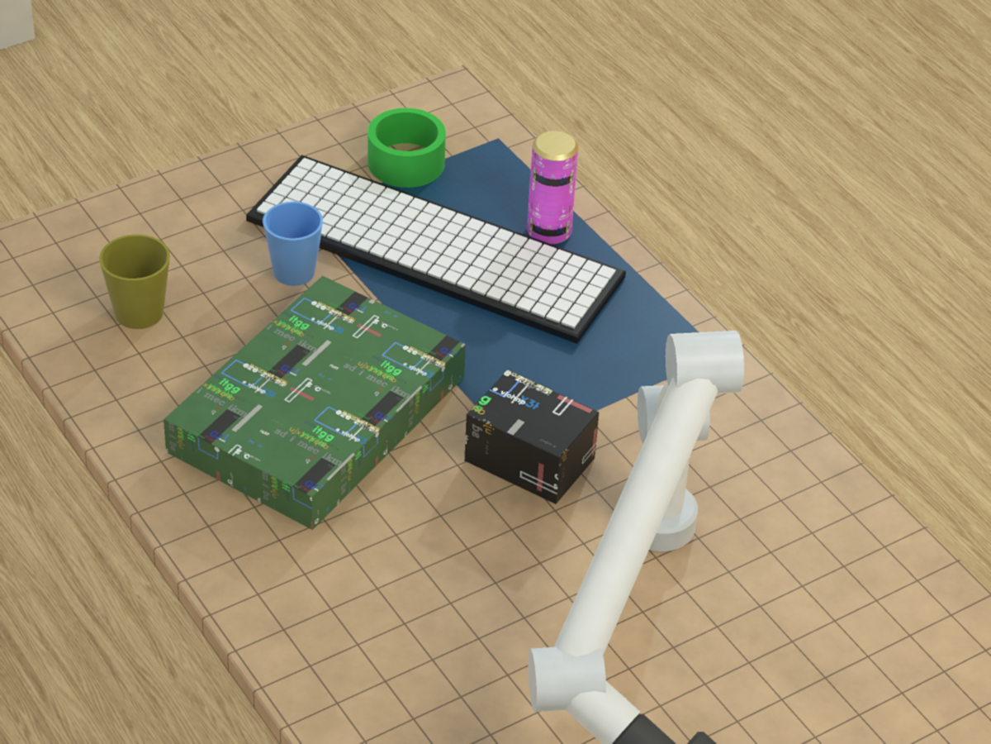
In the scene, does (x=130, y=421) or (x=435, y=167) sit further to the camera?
(x=435, y=167)

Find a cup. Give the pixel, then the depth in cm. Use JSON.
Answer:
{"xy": [136, 279], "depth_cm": 272.2}

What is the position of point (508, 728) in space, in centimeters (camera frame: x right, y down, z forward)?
(1.2, 34.5, 239.8)

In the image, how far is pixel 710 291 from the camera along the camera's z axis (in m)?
4.18

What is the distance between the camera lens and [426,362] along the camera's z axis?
8.828 ft

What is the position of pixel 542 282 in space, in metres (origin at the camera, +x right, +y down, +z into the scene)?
(0.054, -0.103, 2.845)

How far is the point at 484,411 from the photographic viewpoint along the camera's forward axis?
2.61 meters

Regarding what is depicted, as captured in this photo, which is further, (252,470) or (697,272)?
(697,272)

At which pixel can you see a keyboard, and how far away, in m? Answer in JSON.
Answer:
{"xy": [448, 250], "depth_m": 2.880}

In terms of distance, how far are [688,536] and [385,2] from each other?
93.61 inches

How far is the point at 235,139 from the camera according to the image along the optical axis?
14.509 ft

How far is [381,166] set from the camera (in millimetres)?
2976

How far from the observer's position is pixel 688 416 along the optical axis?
89.80 inches

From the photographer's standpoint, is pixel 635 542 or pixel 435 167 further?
pixel 435 167

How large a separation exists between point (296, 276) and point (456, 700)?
2.062ft

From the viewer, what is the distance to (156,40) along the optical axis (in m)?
4.63

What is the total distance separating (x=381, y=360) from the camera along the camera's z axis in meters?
2.69

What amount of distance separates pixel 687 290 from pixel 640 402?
411mm

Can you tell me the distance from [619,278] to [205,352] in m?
0.49
